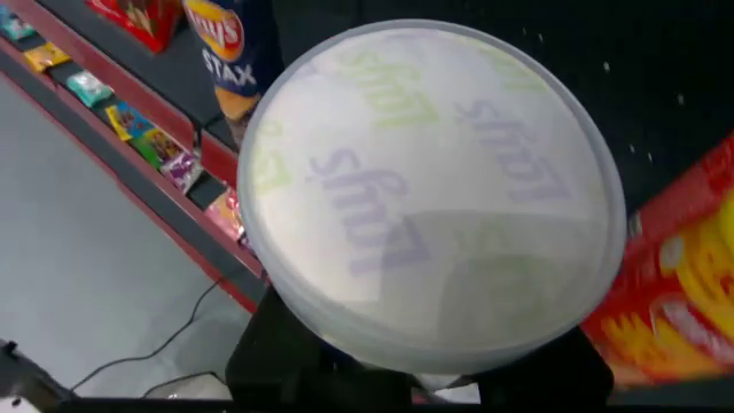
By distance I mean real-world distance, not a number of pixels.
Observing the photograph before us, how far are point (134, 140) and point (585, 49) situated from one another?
98.0 cm

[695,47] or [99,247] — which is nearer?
[695,47]

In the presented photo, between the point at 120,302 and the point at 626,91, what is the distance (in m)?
1.413

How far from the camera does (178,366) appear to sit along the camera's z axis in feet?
3.742

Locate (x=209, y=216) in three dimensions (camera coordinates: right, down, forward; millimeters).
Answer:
(-350, 20, 848)

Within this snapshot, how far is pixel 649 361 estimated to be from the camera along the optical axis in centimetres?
19.3

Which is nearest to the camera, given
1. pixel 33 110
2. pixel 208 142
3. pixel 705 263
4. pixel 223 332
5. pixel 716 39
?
pixel 705 263

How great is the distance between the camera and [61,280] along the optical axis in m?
1.243

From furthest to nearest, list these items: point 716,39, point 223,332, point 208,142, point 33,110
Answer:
point 33,110 → point 223,332 → point 208,142 → point 716,39

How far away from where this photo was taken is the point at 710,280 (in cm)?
16.0

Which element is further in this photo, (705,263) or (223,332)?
(223,332)

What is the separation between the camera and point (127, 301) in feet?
3.992

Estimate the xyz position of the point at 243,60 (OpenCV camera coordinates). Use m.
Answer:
(-0.094, -0.115, 0.292)

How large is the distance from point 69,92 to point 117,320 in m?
0.696

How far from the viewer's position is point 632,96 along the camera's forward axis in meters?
0.395

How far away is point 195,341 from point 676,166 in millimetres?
1245

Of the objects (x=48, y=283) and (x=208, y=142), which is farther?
(x=48, y=283)

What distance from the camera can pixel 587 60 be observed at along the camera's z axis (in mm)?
401

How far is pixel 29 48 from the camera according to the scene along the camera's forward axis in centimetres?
106.5

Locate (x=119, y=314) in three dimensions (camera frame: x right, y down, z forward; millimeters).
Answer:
(-781, 343, 1197)

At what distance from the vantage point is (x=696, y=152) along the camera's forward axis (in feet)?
1.272

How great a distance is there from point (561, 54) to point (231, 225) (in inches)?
27.28

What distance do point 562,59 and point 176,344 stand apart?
1.252 m
